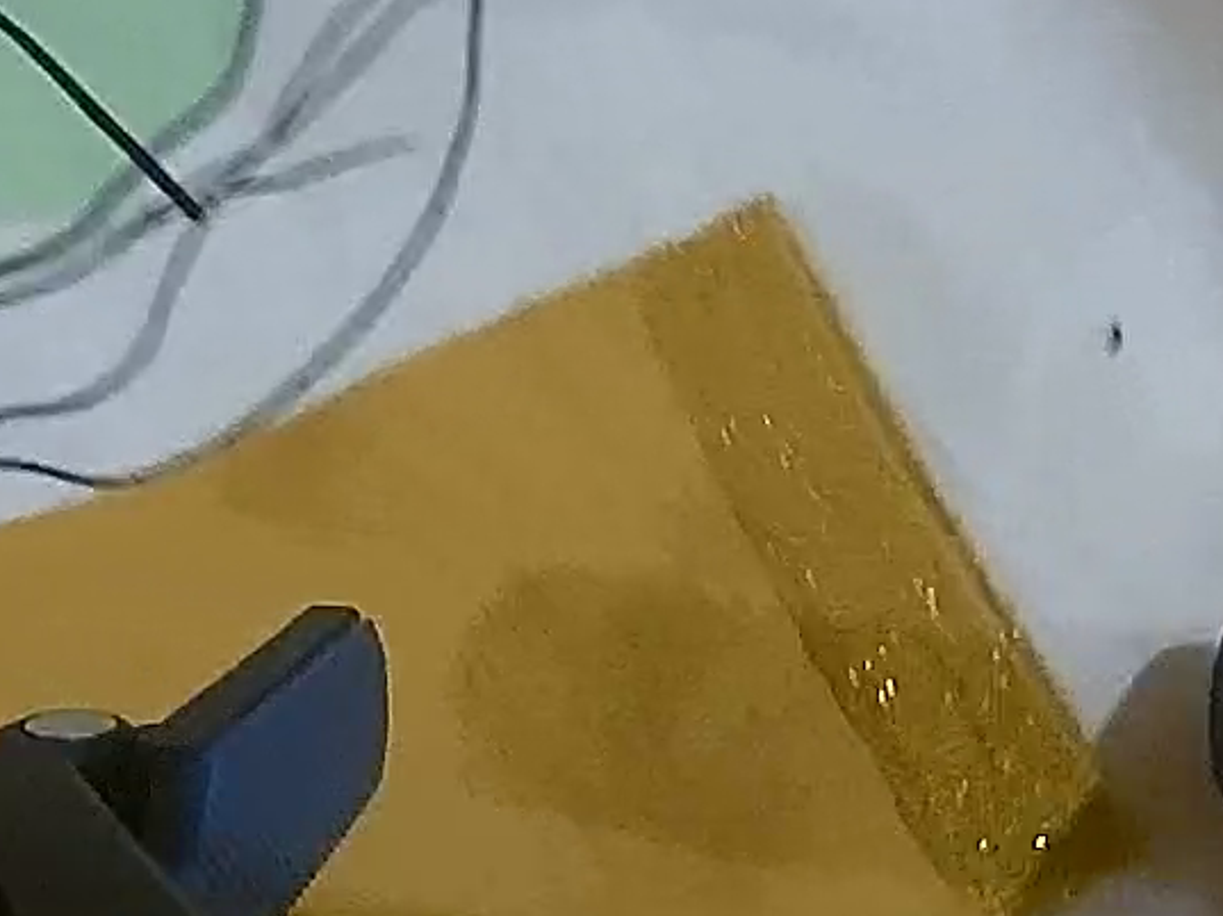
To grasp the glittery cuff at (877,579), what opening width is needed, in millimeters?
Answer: 17 millimeters
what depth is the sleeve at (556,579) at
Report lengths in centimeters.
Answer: 15.4 centimeters
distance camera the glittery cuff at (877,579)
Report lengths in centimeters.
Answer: 15.2 centimeters
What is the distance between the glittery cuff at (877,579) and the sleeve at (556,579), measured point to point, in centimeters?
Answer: 3.0 centimeters
